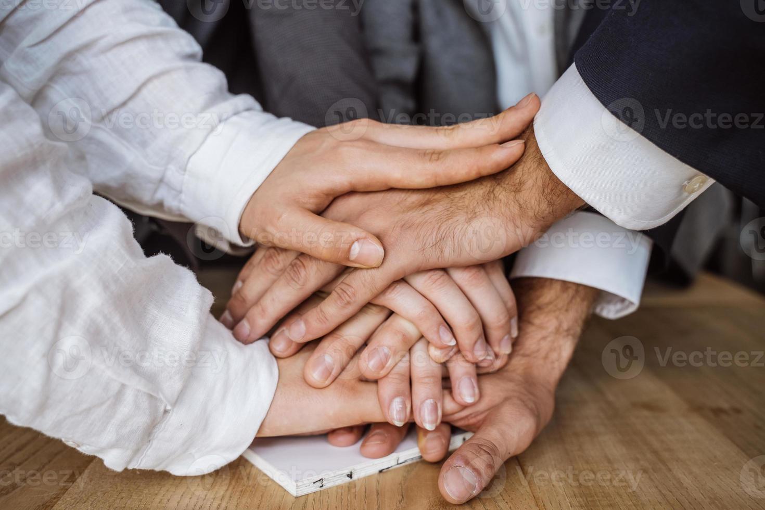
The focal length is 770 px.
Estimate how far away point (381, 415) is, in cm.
44.2
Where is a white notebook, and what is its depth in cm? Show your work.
Location: (327, 459)
Edges: (247, 459), (472, 434)
Apparent size = sqrt((472 - 247)^2 + (459 - 434)^2) = 226 px
Real size: about 12.5 cm
Distance from the camera = focal length * real size / apparent size = 770 * 12.5 / 226 = 42.6 cm
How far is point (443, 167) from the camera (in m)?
0.46
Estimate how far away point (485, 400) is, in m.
0.46
